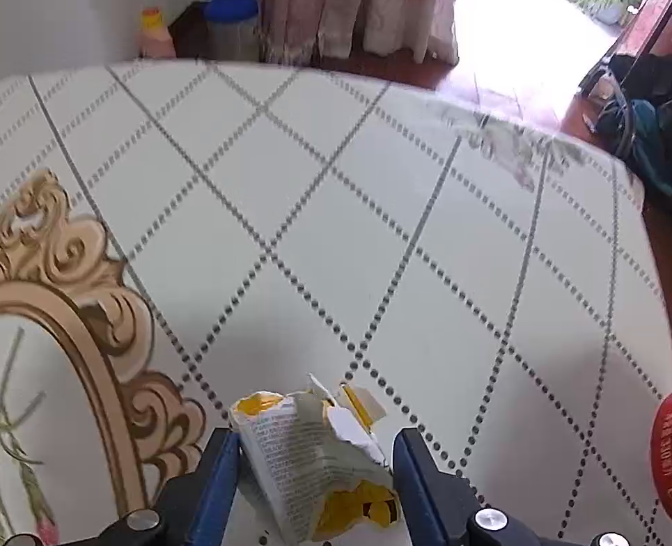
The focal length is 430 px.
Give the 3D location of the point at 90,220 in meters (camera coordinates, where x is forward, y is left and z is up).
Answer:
(0.204, 0.132, 0.032)

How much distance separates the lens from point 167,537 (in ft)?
0.218

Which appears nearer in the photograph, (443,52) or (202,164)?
(202,164)

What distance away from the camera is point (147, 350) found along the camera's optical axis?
0.171 meters

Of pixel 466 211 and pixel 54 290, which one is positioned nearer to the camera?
pixel 54 290

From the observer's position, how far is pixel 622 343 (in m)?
0.196

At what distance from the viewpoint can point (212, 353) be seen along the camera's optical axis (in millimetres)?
173

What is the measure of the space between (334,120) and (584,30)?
82.55 inches

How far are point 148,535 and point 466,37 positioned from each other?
5.000ft

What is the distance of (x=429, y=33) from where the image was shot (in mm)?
1017

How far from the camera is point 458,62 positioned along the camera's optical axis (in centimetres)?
111.3

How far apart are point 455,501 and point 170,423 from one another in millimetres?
122

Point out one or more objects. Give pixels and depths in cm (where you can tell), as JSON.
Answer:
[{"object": "patterned tablecloth", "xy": [311, 216], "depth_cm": 21.5}, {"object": "crumpled yellow-and-white paper wrapper", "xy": [315, 467]}]

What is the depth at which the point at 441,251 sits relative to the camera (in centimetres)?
21.1

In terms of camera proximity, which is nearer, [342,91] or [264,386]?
[264,386]

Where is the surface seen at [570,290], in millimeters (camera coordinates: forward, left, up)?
(209, -129, -6)

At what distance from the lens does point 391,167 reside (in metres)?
0.238

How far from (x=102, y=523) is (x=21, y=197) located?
0.197 m
